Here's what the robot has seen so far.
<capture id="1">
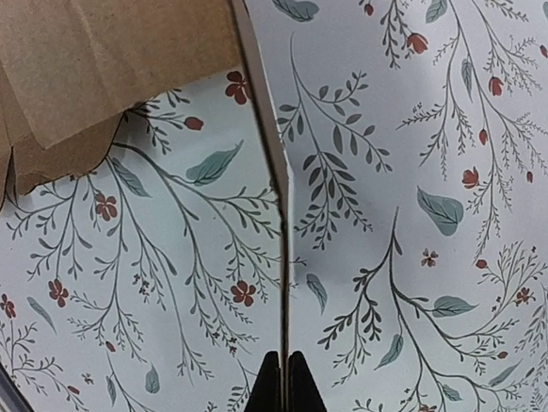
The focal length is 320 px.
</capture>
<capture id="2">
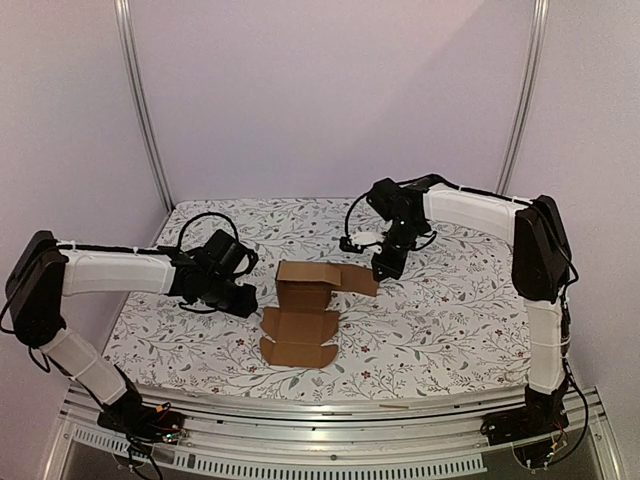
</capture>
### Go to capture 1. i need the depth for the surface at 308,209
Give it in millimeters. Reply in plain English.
About 157 millimetres from the camera.

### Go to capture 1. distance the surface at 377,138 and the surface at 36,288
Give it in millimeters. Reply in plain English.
I'd say 229 millimetres.

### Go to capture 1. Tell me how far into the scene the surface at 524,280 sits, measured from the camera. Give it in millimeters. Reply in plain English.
162 millimetres from the camera.

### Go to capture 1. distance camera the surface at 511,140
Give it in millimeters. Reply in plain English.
Roughly 147 millimetres from the viewpoint.

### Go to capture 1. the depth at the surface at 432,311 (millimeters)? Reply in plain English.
166 millimetres or so.

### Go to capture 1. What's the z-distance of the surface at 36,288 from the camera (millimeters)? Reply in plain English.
I'd estimate 170 millimetres.

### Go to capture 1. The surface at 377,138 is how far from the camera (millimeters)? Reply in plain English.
Looks like 150 millimetres.

